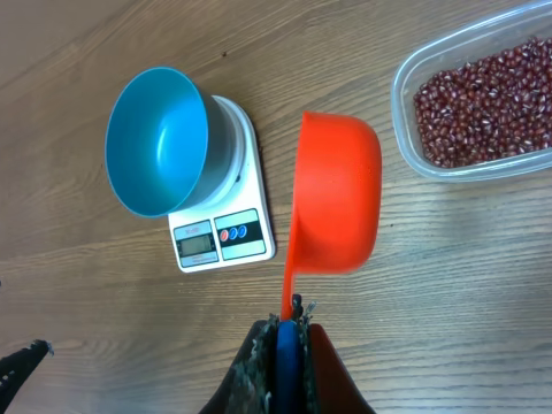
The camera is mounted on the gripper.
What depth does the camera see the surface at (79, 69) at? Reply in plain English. It's about 687 millimetres away.
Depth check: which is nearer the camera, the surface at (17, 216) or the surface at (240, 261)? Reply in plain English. The surface at (240, 261) is nearer the lens.
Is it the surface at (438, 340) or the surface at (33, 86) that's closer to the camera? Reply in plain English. The closer one is the surface at (438, 340).
